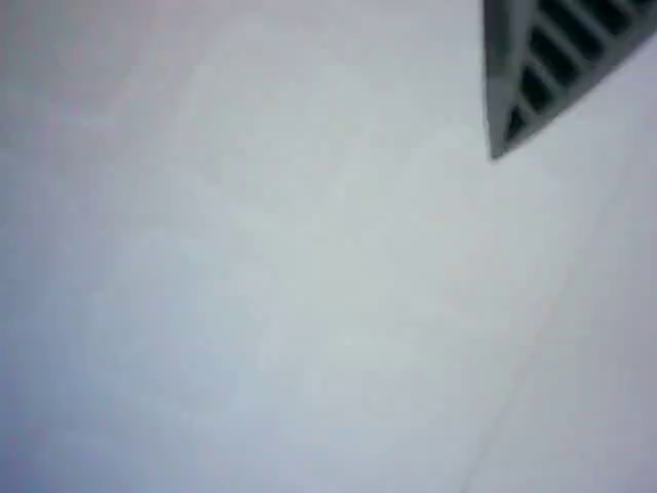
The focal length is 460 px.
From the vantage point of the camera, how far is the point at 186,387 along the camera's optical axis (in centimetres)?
28.4

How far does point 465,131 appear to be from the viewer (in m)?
0.323

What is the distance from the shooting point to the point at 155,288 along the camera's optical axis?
299 millimetres

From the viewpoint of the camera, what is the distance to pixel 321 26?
32.7cm

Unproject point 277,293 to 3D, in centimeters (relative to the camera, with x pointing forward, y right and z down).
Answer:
(29.8, -3.2, 3.0)

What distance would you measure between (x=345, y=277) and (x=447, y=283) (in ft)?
0.215

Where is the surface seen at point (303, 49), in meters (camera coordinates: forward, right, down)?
(0.324, -0.017, -0.137)

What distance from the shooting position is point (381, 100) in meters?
0.327

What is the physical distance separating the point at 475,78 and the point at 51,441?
1.186ft

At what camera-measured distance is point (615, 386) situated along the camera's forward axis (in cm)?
28.1

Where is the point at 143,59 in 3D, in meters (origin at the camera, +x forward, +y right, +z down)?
(0.301, -0.119, -0.121)

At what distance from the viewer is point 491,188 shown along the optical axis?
0.314 m

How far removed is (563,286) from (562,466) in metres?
0.107

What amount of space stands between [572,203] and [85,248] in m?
0.321

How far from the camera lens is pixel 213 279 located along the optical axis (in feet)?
0.984

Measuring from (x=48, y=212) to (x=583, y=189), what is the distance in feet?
1.155

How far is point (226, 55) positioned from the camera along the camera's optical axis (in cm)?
31.9

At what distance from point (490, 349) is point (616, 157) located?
0.159m
